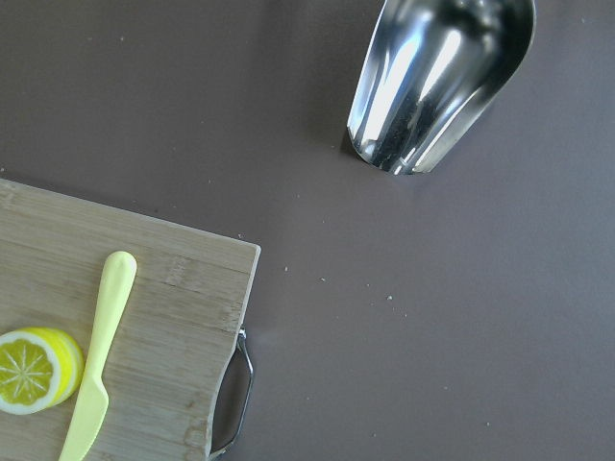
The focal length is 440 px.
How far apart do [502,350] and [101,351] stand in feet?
0.970

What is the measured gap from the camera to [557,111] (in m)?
0.327

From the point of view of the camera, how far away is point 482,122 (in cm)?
32.9

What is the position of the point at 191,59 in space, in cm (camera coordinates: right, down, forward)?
(-8.7, -12.7, 33.1)

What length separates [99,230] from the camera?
321 mm

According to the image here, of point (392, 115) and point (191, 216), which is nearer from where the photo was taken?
point (392, 115)

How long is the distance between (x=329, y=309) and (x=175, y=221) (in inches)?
5.29

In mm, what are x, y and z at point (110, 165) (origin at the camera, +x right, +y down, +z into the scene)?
(-150, -48, 335)

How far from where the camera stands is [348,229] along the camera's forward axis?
33.5 cm

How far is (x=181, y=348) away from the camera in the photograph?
0.323 meters

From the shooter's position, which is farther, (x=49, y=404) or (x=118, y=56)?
(x=118, y=56)

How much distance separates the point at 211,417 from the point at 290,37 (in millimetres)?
287

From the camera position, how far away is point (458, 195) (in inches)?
13.06

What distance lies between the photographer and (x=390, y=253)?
0.335 meters

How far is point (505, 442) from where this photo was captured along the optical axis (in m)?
0.340

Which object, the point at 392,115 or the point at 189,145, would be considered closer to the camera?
the point at 392,115

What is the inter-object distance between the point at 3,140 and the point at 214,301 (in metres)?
0.203

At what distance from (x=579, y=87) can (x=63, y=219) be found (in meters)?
0.389

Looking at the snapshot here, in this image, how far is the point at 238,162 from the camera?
33.4 cm

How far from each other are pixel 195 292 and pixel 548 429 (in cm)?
28.7

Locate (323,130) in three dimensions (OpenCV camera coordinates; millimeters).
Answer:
(11, -74, 332)
